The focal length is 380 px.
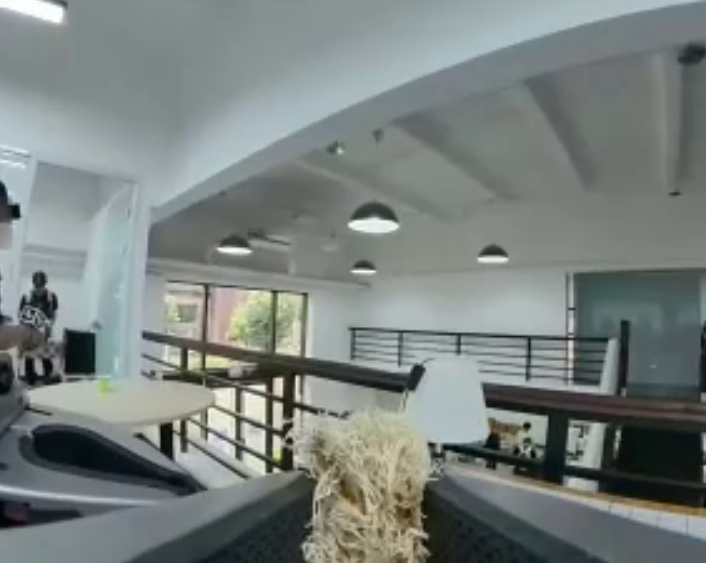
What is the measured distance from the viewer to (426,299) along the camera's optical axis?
6748 millimetres

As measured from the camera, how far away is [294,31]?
6.326ft

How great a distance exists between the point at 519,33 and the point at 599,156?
415.0 centimetres

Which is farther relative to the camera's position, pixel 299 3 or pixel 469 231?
pixel 469 231

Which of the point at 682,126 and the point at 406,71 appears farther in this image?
the point at 682,126

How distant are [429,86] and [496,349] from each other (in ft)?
17.779

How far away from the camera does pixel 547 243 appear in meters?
5.518

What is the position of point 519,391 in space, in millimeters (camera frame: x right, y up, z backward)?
(507, -338, -1064)

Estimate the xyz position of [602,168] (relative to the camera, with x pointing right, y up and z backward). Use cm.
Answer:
(336.1, 156.3, -442.9)

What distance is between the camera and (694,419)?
70.2 centimetres

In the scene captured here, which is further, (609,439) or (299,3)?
(609,439)

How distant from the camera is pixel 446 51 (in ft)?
4.036

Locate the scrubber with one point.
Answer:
(369, 544)

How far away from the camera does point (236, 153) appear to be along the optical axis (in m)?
2.181

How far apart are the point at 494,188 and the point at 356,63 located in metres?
4.192

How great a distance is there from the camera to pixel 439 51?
1.251m

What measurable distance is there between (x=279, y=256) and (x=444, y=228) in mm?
2917

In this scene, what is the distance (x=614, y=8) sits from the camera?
833mm
